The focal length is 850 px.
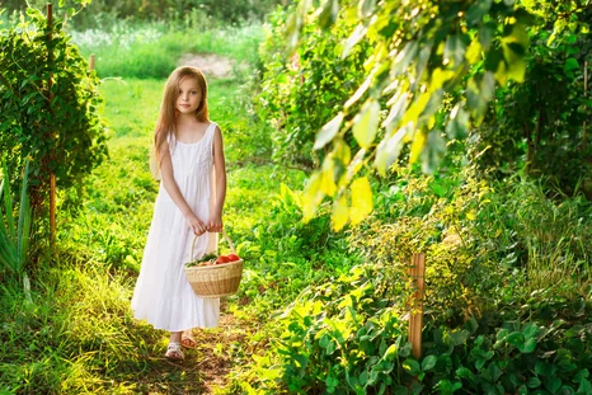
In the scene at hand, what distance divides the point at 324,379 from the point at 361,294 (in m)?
0.53

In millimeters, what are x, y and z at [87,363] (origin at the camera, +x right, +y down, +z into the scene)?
(-971, 773, 3936)

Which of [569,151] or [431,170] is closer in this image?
[431,170]

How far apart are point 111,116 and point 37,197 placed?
656 cm

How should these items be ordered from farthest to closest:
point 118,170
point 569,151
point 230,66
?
1. point 230,66
2. point 118,170
3. point 569,151

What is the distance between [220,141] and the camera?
4404mm

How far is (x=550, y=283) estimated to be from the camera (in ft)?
13.3

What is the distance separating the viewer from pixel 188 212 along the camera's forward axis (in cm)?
425

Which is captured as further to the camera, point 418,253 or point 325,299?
point 325,299

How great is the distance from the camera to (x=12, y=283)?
444 centimetres

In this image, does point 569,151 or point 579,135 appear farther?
point 579,135

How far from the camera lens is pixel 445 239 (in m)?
3.76

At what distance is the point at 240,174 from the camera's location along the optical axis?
8.22 m

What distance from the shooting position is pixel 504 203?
210 inches

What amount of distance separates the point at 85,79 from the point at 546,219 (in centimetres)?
286

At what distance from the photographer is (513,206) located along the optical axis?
5.19 m

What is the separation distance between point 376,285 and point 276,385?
2.25 ft

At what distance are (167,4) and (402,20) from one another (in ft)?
70.1

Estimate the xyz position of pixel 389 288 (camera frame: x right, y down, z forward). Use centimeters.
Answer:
(41, 41, 378)

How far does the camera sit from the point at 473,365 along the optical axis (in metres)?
3.48

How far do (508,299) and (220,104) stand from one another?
265 inches

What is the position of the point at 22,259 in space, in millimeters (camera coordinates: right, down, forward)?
(-1491, 339, 4593)

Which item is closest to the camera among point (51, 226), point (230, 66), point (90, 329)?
point (90, 329)
